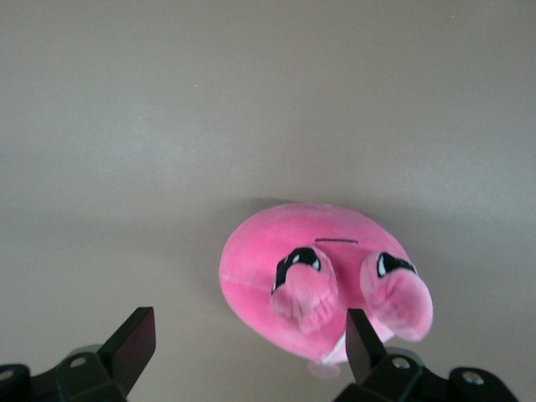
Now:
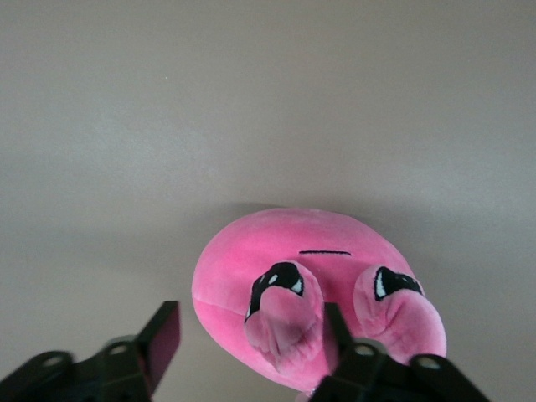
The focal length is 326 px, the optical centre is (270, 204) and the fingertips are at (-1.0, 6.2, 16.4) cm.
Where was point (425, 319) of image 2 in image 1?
[417, 291]
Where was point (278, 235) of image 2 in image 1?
[297, 225]
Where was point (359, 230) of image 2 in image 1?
[365, 223]
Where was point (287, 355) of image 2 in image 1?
[308, 316]
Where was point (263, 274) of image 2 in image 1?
[286, 256]
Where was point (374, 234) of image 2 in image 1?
[378, 227]
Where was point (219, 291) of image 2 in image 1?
[245, 271]
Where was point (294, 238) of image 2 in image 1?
[310, 228]
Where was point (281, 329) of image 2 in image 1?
[304, 296]
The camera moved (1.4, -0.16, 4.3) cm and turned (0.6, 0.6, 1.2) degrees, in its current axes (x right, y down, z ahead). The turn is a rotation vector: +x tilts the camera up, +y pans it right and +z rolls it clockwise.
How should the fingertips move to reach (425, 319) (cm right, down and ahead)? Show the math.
Same point in image 1: (417, 291)
Lens distortion: small
Without the rotation = (417, 291) rotated by (-0.6, -0.6, -1.2) degrees = (415, 291)
Disparity in y = 291 - 319 = -28 px
Pixels from centre = 291 - 204 = 87 px
Depth = (focal length * move down - pixels from centre * move ahead) / disparity = (326 * (-0.16) - 87 * 4.3) / (-28) = (-52.16 - 374.1) / (-28) = -426.26 / (-28) = 15.2 cm
Right of the camera = (x - centre x) * depth / focal length = (425 - 270) * 15.2 / 326 = 7.2 cm
Down from the camera = (y - centre y) * depth / focal length = (319 - 204) * 15.2 / 326 = 5.4 cm
From the fingertips = (right, down, depth) - fingertips = (7.2, 5.4, 15.2) - (-1.0, 6.2, 16.4) = (8.2, -0.8, -1.2) cm
Between the fingers? no
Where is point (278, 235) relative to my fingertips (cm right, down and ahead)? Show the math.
Same point in image 1: (297, 225)
Lens distortion: small
Without the rotation = (297, 225) rotated by (-0.6, -0.6, -1.2) degrees = (294, 228)
Disparity in x = 294 - 278 = 16 px
Pixels from centre = 294 - 270 = 24 px
Depth = (focal length * move right - pixels from centre * move ahead) / disparity = (326 * 1.4 - 24 * 4.3) / 16 = (456.4 - 103.2) / 16 = 353.2 / 16 = 22.1 cm
Right of the camera = (x - centre x) * depth / focal length = (278 - 270) * 22.1 / 326 = 0.5 cm
Down from the camera = (y - centre y) * depth / focal length = (235 - 204) * 22.1 / 326 = 2.1 cm
From the fingertips = (right, down, depth) - fingertips = (0.5, 2.1, 22.1) - (-1.0, 6.2, 16.4) = (1.5, -4.1, 5.7) cm
Between the fingers? no
